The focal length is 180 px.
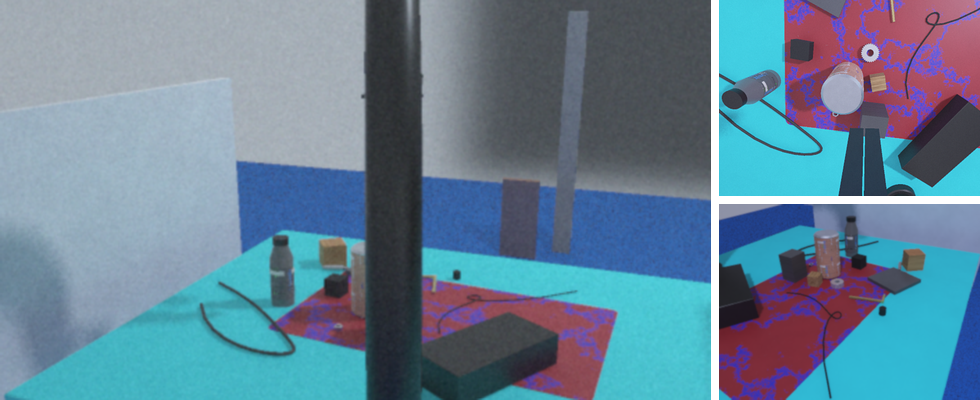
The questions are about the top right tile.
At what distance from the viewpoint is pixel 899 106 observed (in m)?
0.41

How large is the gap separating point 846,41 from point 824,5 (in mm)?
73

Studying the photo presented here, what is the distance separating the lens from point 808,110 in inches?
16.83

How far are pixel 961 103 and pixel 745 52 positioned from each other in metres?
0.45

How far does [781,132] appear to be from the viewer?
1.487 feet

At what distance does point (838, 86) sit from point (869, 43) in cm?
14.2

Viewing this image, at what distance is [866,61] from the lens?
1.252 feet

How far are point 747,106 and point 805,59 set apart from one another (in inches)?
7.59

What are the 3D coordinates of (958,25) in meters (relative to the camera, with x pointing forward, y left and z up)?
(0.346, -0.210, 0.141)

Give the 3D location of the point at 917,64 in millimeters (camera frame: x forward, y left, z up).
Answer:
(376, -142, 69)

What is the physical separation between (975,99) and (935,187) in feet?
0.87

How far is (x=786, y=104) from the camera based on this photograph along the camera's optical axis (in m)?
0.43

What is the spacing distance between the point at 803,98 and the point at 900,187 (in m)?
0.34

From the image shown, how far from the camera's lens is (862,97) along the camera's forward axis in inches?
11.12

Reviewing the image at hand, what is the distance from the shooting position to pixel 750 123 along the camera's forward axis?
449 mm

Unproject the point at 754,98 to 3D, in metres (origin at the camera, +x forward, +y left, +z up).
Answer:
(0.317, 0.157, -0.001)

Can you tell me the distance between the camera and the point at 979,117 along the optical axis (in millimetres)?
354

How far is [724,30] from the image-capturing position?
0.38 meters
